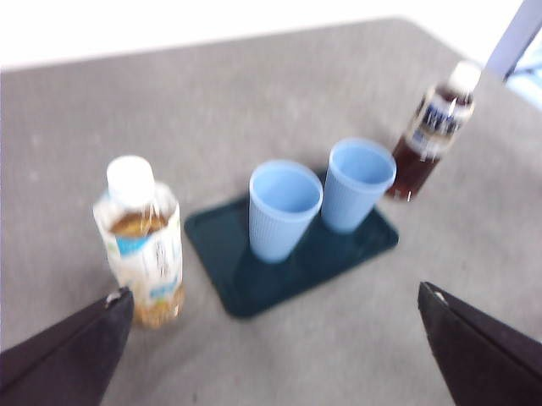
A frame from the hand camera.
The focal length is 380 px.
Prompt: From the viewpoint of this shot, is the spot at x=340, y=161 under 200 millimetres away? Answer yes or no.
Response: no

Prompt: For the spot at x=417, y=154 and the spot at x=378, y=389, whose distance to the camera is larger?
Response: spot at x=417, y=154

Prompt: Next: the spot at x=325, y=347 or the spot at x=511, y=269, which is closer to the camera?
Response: spot at x=325, y=347

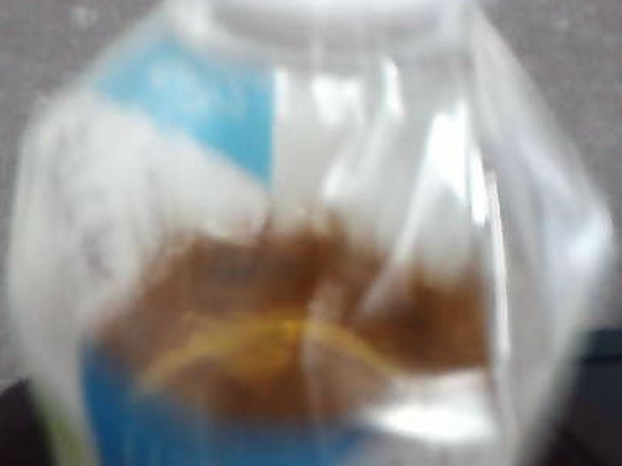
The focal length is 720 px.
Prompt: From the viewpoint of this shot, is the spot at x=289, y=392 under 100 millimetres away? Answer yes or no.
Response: no

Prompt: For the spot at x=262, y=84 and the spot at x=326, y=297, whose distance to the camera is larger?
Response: spot at x=262, y=84

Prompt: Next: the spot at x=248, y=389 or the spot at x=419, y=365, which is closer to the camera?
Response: spot at x=248, y=389

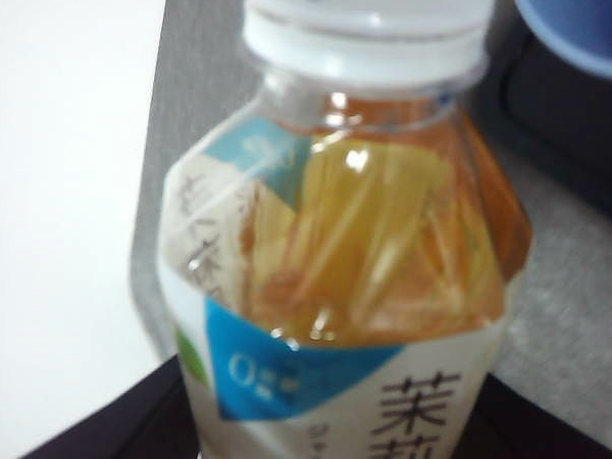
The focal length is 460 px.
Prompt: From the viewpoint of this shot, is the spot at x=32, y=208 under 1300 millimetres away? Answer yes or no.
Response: yes

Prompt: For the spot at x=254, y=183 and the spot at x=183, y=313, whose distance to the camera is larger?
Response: spot at x=254, y=183

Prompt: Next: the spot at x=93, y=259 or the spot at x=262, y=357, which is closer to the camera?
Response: spot at x=262, y=357

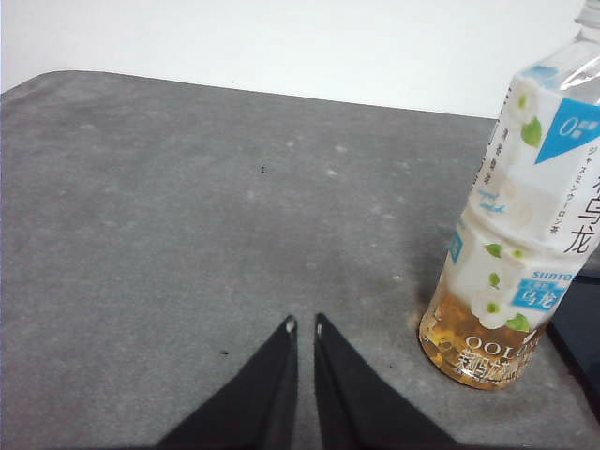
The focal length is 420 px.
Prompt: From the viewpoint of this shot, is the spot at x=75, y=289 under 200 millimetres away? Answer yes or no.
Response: no

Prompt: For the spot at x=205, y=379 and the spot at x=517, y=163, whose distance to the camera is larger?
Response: spot at x=205, y=379

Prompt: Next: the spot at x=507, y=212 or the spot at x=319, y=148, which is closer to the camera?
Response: spot at x=507, y=212

